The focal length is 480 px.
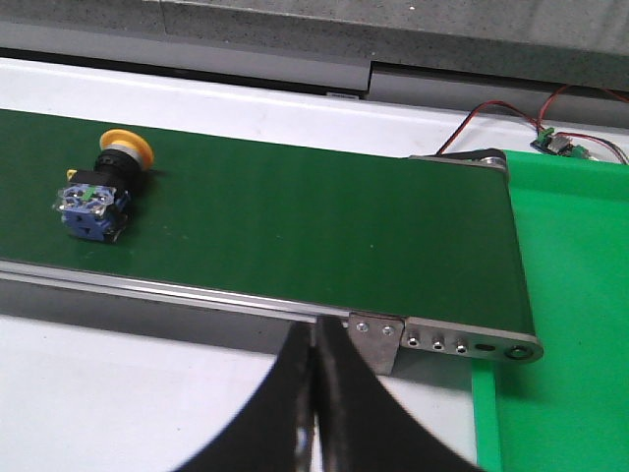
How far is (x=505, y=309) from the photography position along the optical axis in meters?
0.295

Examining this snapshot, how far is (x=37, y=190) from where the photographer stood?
349mm

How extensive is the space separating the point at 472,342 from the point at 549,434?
0.090 metres

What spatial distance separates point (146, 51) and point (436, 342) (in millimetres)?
466

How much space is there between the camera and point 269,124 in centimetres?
52.6

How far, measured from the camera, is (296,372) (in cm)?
8.6

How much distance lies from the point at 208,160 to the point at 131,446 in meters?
0.204

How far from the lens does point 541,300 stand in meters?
0.380

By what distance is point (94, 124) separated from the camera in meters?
0.402

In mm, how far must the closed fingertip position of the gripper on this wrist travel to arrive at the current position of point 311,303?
180

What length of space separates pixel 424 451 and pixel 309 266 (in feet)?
0.821

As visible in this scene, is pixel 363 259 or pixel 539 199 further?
pixel 539 199

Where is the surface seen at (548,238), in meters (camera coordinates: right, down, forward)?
(0.207, 0.012, 0.425)

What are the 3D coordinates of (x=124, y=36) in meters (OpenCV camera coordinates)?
(-0.211, -0.211, 0.549)

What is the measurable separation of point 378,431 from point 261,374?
0.920ft

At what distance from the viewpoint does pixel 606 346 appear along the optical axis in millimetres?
355

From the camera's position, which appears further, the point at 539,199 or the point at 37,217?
the point at 539,199

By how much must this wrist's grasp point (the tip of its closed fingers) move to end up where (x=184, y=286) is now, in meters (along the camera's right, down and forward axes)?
(-0.082, 0.006, 0.183)

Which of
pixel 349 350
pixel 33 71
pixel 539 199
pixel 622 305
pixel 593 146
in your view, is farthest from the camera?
pixel 33 71

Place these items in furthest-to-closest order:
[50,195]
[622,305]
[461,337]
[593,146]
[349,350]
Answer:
[593,146]
[622,305]
[50,195]
[461,337]
[349,350]

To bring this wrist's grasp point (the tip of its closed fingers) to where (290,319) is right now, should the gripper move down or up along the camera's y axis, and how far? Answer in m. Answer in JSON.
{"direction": "down", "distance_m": 0.027}

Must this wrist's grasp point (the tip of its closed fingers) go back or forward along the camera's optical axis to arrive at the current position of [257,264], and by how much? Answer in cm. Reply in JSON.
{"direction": "forward", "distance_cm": 19.6}

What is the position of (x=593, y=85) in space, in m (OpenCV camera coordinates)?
(0.284, -0.140, 0.492)

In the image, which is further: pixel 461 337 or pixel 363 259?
pixel 363 259

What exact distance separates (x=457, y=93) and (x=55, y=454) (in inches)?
19.46

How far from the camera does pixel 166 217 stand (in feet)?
1.102

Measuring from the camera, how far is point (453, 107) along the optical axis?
1.825 ft
